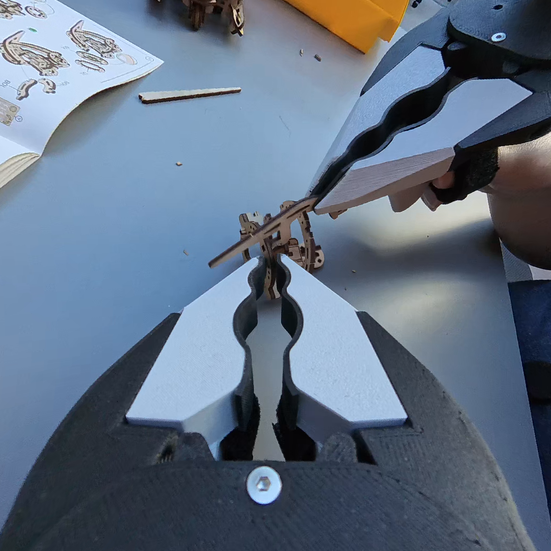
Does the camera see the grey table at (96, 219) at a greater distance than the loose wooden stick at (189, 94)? no
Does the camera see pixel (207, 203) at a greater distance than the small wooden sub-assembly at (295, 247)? yes
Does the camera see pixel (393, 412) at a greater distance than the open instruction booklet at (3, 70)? no
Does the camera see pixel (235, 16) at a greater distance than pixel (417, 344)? yes
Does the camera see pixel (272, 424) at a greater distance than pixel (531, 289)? no
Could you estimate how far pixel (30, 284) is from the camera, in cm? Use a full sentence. The depth at pixel (30, 284) is 13.8 centimetres.
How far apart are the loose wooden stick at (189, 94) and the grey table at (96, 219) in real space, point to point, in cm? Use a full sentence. Measured point to point, the loose wooden stick at (189, 94) and the grey table at (96, 219) are 14.4 centimetres apart.
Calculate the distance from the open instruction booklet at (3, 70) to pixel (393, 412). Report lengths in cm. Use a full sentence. The direct distance between the open instruction booklet at (3, 70) and pixel (393, 412) works out to 26.6 centimetres.
